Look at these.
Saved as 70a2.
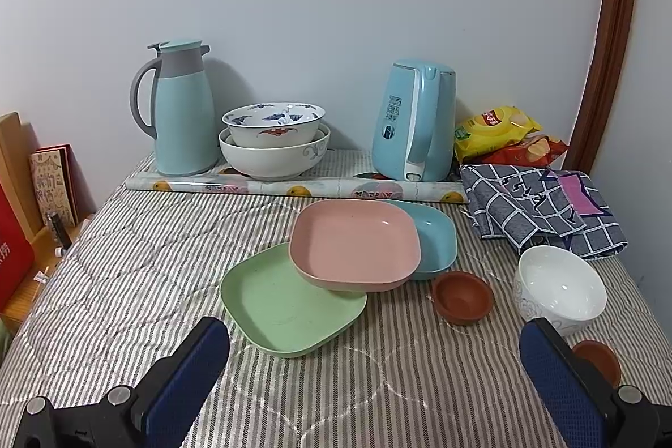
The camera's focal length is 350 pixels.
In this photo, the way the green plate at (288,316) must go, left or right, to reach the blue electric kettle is right.
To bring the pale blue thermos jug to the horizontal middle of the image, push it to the right.
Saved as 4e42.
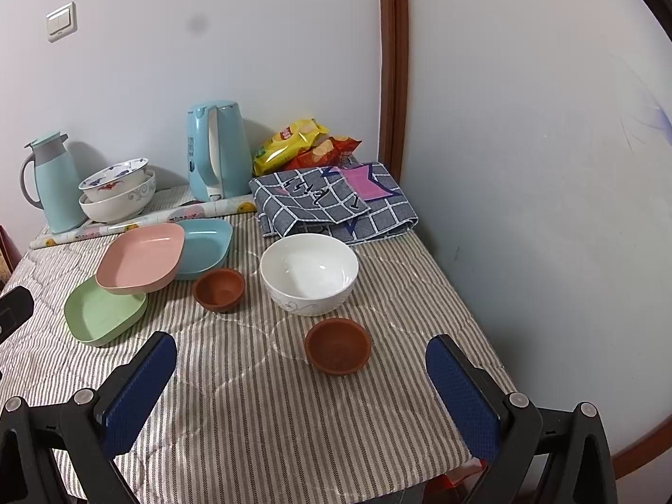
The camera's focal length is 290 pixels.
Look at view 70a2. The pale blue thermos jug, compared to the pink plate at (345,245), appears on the left side in the image.
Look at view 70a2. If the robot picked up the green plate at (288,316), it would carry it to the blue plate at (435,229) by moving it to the right in the frame.
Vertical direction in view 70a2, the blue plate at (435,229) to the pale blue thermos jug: up.
